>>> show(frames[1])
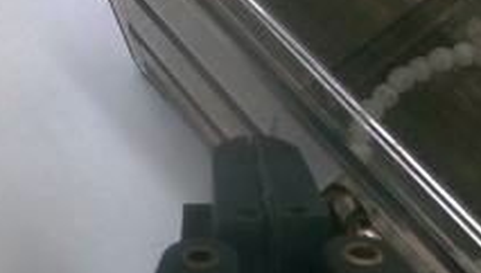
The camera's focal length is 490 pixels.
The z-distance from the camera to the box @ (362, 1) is 20.2 centimeters.
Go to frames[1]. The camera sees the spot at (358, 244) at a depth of 7.3 centimeters.
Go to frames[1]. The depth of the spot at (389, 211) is 7.5 centimeters.
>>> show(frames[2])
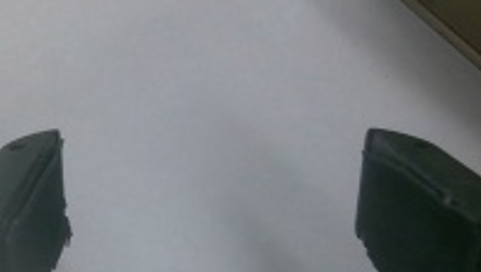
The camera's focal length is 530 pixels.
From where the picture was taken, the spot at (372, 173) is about 10.0 centimeters away.
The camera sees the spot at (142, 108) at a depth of 18.2 centimeters.
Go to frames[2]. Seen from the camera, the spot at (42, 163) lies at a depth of 8.7 centimeters.
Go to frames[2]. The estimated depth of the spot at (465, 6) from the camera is 17.1 centimeters.
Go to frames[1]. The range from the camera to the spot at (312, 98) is 9.1 centimeters.
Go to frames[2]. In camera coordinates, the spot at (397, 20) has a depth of 19.2 centimeters.
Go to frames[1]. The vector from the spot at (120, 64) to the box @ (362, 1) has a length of 10.4 centimeters.
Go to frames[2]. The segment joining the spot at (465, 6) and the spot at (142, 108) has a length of 10.7 centimeters.
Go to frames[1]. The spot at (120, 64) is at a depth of 21.0 centimeters.
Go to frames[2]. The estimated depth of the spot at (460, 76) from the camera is 18.2 centimeters.
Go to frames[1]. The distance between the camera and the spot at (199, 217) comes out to 8.7 centimeters.
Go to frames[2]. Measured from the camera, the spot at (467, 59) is 18.4 centimeters away.
